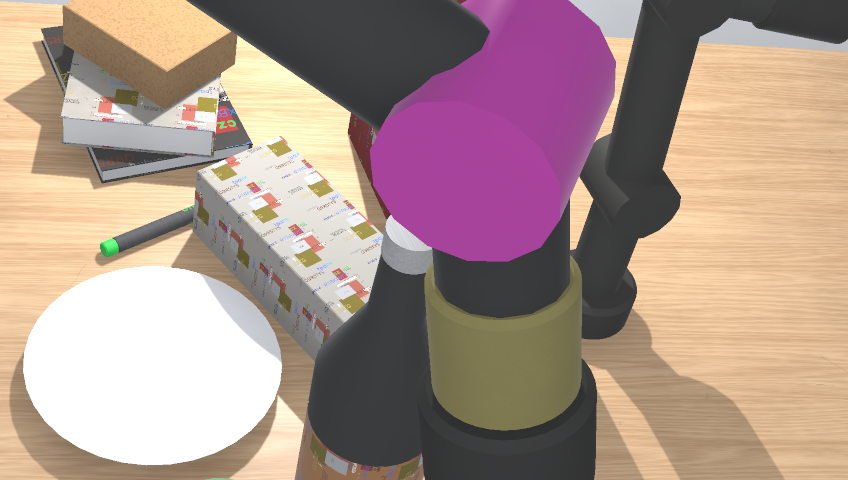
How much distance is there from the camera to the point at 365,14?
1.540 ft

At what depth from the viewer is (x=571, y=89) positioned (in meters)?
0.483

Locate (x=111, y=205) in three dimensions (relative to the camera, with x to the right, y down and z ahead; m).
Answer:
(-0.244, -0.027, 1.092)

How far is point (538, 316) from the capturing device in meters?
0.527

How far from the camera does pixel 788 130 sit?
4.269 feet

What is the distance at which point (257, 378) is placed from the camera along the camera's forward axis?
98.2cm

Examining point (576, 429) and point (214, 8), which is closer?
point (214, 8)

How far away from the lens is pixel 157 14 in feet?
3.716

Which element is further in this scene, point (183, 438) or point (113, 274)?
point (113, 274)

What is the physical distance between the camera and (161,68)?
108.8 centimetres

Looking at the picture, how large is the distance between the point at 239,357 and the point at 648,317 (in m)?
0.327

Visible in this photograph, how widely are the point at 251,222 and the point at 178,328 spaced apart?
93mm

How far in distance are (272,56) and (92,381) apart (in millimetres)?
534

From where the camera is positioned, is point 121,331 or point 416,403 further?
point 121,331

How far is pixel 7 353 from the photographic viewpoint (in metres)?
0.977

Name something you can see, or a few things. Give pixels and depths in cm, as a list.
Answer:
- box (288,239): 100.7 cm
- marker (147,232): 106.4 cm

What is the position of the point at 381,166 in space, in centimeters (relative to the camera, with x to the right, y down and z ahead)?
(-1.5, -2.6, 48.8)

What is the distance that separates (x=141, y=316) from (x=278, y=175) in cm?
14.6
